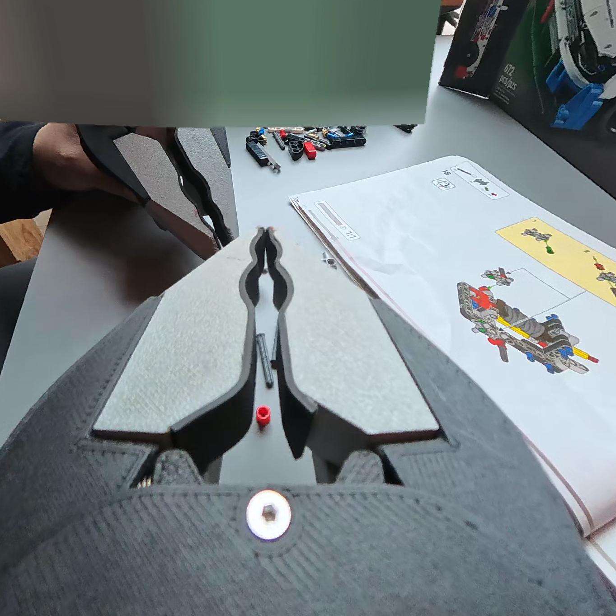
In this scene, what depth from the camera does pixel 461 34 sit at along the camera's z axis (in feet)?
1.467

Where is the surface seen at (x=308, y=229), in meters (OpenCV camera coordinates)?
(-0.002, -0.066, 0.289)

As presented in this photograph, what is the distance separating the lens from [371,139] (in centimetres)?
38.7

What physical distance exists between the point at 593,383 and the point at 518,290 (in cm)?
6.8

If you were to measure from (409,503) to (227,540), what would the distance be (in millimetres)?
26

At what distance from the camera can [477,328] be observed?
0.773 feet

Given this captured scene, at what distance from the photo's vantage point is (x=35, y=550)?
0.047m

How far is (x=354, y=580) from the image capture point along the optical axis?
0.162 ft

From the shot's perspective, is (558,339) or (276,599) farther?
(558,339)

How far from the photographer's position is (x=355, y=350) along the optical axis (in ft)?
0.277

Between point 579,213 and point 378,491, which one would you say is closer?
point 378,491

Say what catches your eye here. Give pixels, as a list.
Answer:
- red bush (263, 414)
- dark axle (264, 360)

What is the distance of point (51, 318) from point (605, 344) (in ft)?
1.091

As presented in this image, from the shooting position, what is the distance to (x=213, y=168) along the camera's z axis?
0.223m

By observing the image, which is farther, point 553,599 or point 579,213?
point 579,213

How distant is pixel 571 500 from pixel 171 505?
183 mm

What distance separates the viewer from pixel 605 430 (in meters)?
0.199

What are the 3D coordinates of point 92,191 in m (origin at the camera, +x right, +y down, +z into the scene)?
(-0.195, -0.106, 0.294)
